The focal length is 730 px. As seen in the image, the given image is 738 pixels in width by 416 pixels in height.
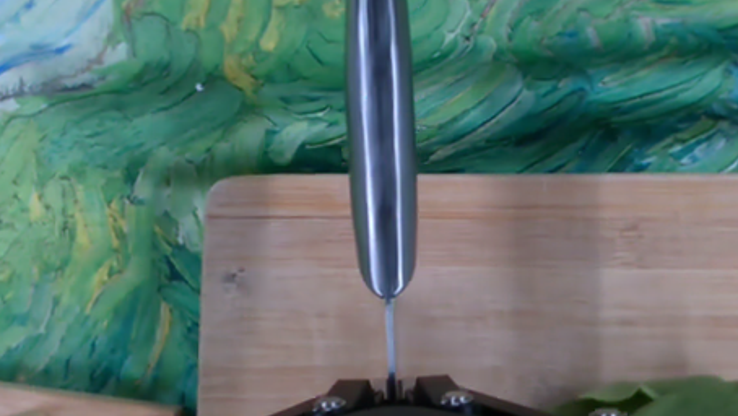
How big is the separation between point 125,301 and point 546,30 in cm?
21.3

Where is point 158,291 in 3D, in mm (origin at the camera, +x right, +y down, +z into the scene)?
(-88, 34, 334)

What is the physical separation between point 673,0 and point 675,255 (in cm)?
12.1

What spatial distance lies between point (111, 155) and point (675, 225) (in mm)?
231

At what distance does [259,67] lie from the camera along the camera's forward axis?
0.34 meters

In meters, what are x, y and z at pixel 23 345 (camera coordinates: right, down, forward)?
(-0.143, 0.057, 0.337)

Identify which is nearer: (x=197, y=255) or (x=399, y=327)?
(x=399, y=327)

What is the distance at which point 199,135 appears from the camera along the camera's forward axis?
0.34 m

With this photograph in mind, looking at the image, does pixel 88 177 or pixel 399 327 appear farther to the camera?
pixel 88 177

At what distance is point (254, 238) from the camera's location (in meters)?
0.32

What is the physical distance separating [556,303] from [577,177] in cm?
4.9

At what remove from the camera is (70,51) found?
0.35m

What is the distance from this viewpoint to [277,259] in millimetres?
315

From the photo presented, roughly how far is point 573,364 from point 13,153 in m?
0.25

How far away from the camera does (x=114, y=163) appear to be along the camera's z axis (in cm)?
34.1

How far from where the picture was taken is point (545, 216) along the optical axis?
1.016 ft

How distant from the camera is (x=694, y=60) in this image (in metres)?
0.32

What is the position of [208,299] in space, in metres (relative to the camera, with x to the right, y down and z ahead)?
(-0.064, 0.035, 0.316)

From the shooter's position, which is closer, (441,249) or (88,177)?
(441,249)

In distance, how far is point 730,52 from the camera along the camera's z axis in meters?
0.33

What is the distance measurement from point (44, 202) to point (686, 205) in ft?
0.85
